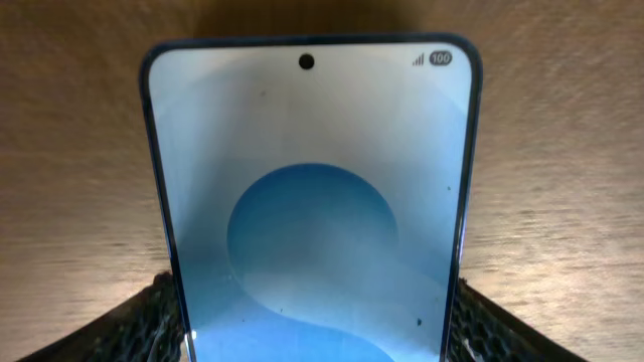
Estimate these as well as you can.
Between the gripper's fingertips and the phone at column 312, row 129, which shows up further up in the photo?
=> the phone at column 312, row 129
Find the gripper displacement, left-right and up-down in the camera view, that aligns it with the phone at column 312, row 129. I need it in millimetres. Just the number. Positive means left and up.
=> [1, 51]
